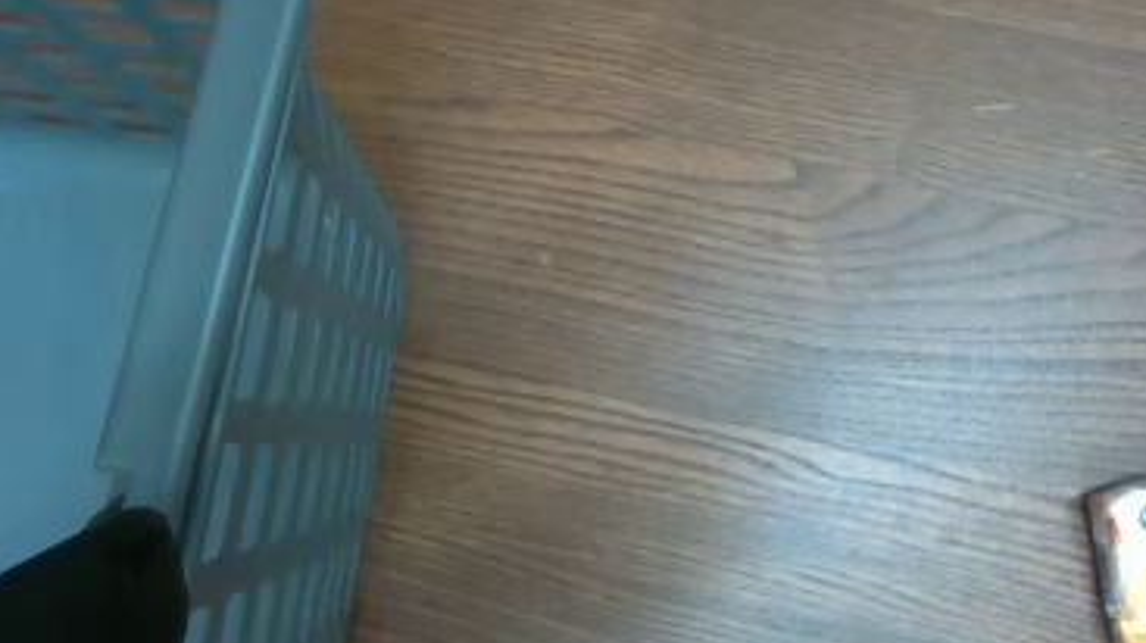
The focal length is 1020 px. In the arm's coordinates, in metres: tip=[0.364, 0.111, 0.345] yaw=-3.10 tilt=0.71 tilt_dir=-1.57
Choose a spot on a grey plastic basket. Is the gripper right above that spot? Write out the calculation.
Grey plastic basket: pixel (54, 273)
Spot straight below the gripper: (666, 496)
Offset right in the image ≈ -0.263 m
Offset up in the image ≈ 0.087 m
Image right, in the arm's axes = (cos(yaw), sin(yaw)) = (cos(-3.10), sin(-3.10)) = (-0.999, -0.042)
Image up, in the arm's axes = (-sin(yaw), cos(yaw)) = (0.042, -0.999)
Move = offset right × image right + offset up × image up = -0.263 × (-0.999, -0.042) + 0.087 × (0.042, -0.999) = (0.266, -0.076) m
Goal = tip + move = (0.364, 0.111) + (0.266, -0.076) = (0.630, 0.035) m
Length of the move = √(0.266² + (-0.076)²) = 0.277 m
Lined up (within 0.02 m)? 0.277 ≥ 0.02, so no
